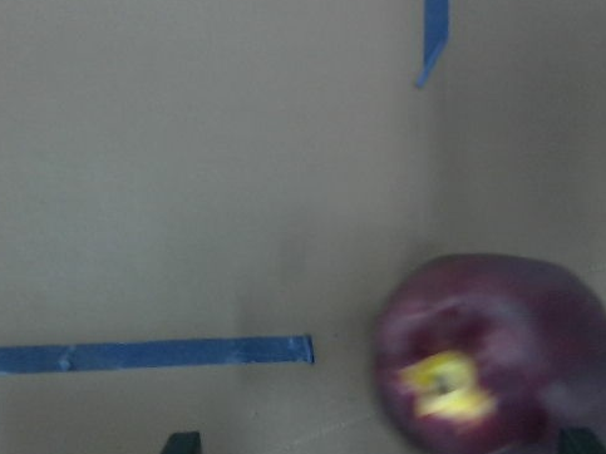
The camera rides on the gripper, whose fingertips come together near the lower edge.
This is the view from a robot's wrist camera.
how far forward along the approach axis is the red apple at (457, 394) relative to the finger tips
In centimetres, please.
3.3 cm
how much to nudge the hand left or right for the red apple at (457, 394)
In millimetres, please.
right 29 mm
